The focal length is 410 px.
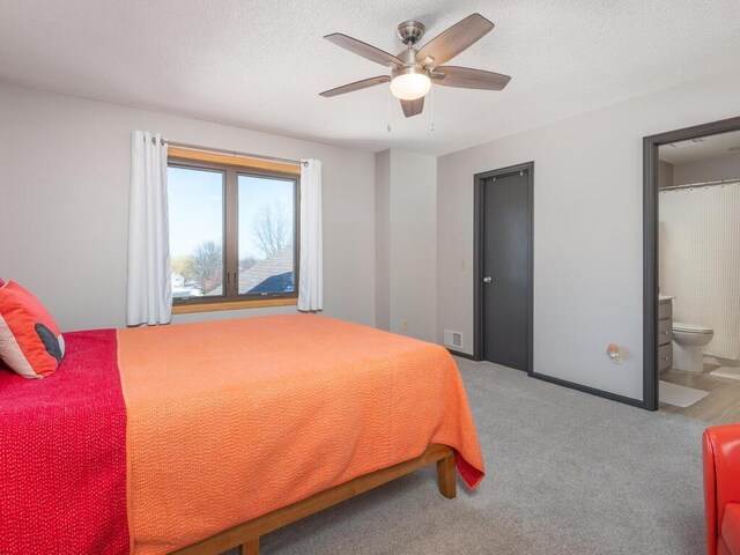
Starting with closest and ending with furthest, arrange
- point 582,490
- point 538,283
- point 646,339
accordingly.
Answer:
point 582,490
point 646,339
point 538,283

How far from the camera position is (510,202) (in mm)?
4301

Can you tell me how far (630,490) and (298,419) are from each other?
69.1 inches

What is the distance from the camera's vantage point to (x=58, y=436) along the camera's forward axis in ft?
3.73

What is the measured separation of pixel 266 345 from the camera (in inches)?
85.1

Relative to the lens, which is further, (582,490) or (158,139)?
(158,139)

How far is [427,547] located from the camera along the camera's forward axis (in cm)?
166

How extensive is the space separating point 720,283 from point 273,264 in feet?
15.8

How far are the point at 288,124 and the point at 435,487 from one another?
3.28m

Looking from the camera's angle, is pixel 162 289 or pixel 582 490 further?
pixel 162 289

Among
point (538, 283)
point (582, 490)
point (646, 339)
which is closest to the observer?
point (582, 490)

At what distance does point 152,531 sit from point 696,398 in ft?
13.2

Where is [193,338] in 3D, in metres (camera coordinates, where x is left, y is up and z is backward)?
(1.04, -0.36, -2.40)

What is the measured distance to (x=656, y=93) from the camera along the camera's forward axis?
309cm

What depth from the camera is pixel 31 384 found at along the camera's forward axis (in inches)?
56.2

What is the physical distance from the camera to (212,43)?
7.88ft

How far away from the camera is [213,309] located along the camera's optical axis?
3904 mm

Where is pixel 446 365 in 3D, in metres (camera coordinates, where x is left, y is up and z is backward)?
(-0.37, -0.43, -1.97)

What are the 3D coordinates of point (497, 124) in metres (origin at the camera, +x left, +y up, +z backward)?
(-1.21, 1.45, -3.86)

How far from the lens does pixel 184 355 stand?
76.2 inches

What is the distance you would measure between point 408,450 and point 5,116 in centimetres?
363

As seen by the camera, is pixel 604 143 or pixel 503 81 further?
pixel 604 143

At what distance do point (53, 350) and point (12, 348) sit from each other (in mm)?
175
